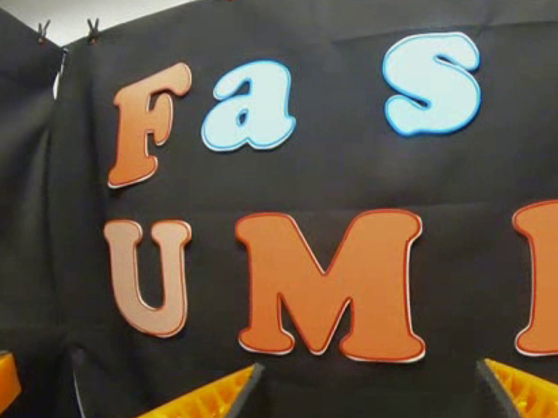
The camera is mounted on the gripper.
Is the spot at (382, 338) nearer to the camera than the spot at (22, 198), or the other way round? Reply in plain English. Looks like the spot at (382, 338).
Estimate depth: the spot at (159, 240). Report lengths in centimetres. Roughly is fine. Reply in plain English. 91 cm, roughly.
Tell me the distance between the camera and the spot at (208, 368). Report lengths in centimetres. Roughly is fine. Reply in plain English. About 84 cm.
The spot at (315, 200) or the spot at (452, 278), farther from camera? Reply in plain English. I'd go with the spot at (315, 200).
the depth at the spot at (31, 3) in centimetres? Roughly is fine. Reply in plain English. It's roughly 206 cm from the lens.
From the spot at (31, 3), how far is the spot at (22, 198) in centimetres? Roughly is fine. Reply in plain English. Roughly 199 cm.
How much distance lies between the spot at (159, 240) and the spot at (315, 200), point to point in centimetres? Roughly is fine. Reply in plain English. Close to 36 cm.
What is the true 3D distance from the spot at (208, 368) to the spot at (382, 338) in centimetres? Roughly is fine. Reply in plain English. About 37 cm.
